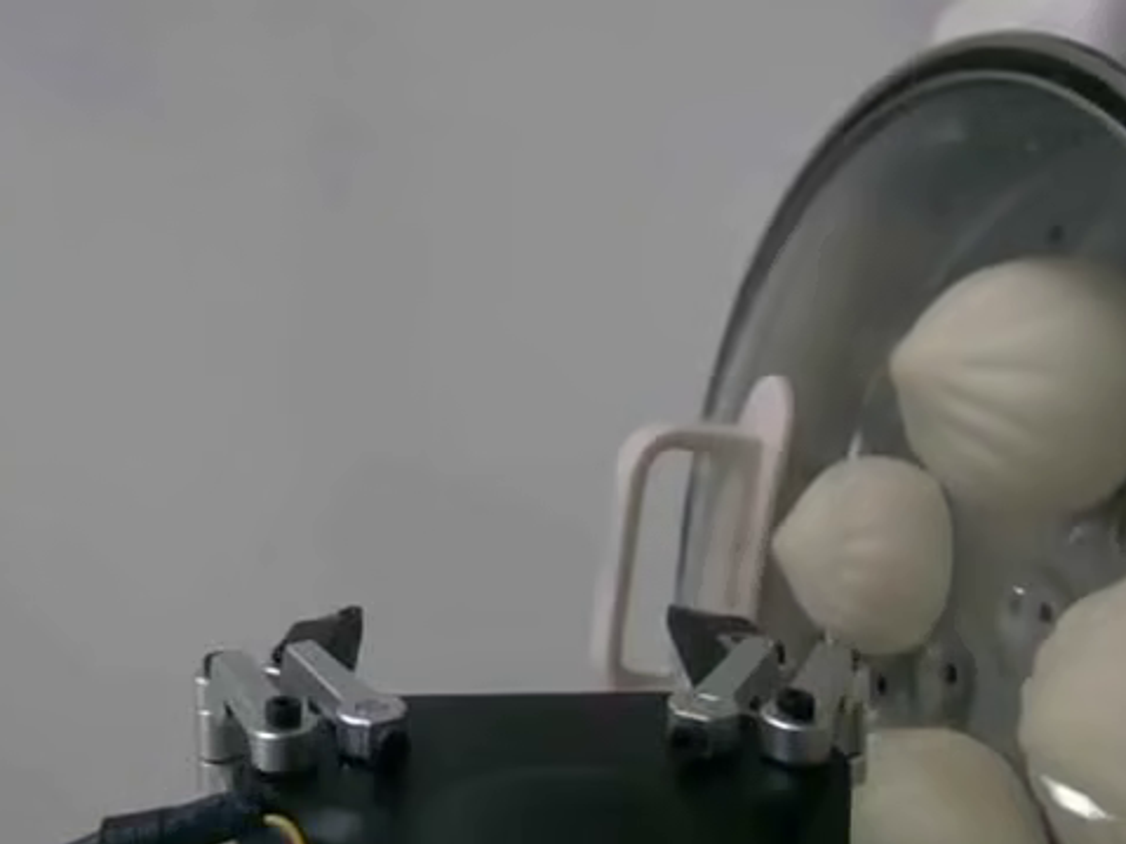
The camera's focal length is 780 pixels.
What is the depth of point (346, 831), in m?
0.133
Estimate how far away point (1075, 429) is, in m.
0.203
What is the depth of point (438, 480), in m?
0.572
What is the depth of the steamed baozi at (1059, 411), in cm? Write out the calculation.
Actual span ≈ 7.1 cm
Endpoints: (959, 280), (1117, 488)
Apparent span = √((1117 − 959)² + (488 − 280)²) = 261 px
Distance = focal length × actual span / apparent span = 780 × 7.1 / 261 = 21.2 cm
